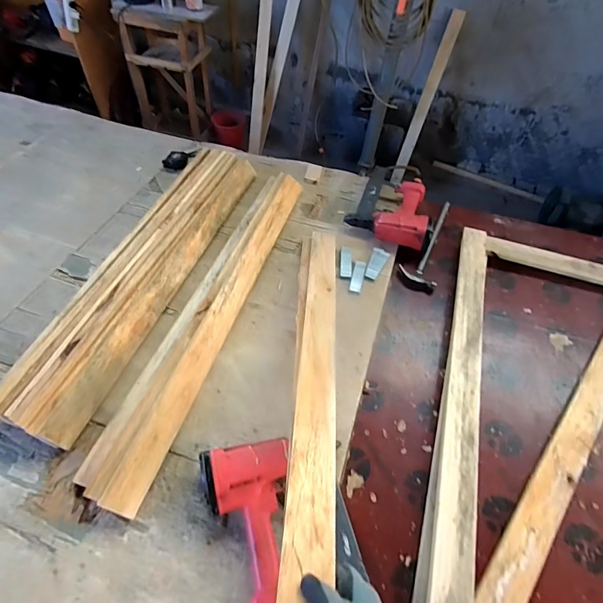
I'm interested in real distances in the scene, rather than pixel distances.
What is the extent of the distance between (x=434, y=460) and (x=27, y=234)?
110.8 cm

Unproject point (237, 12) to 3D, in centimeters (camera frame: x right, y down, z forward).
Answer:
(-35.9, -163.1, 210.8)

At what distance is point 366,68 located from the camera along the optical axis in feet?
6.157

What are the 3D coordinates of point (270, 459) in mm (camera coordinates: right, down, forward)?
(-52, 263, 622)

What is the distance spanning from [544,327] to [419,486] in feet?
1.735

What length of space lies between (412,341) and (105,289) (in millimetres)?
698

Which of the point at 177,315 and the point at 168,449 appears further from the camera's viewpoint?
the point at 177,315

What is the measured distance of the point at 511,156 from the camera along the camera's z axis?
7.667 ft

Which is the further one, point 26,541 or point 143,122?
point 143,122

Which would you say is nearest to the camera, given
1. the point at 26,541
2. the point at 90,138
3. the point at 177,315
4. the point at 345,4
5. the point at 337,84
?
the point at 26,541

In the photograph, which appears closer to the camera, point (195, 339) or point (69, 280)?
point (195, 339)

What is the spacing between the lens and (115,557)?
581 millimetres

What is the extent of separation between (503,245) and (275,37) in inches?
68.38

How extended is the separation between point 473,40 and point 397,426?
7.045 ft

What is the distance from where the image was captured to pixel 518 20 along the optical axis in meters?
1.845

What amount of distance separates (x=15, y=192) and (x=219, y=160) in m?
0.590

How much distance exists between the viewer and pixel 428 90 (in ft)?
6.840

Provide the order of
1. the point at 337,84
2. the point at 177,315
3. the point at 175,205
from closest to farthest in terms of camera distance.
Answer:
the point at 177,315
the point at 175,205
the point at 337,84

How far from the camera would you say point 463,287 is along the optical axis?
89.7 cm

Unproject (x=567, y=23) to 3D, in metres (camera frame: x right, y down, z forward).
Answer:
(1.294, -1.349, 1.818)

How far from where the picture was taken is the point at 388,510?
2.094ft

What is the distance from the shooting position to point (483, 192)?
242.6cm

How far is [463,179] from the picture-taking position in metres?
2.473
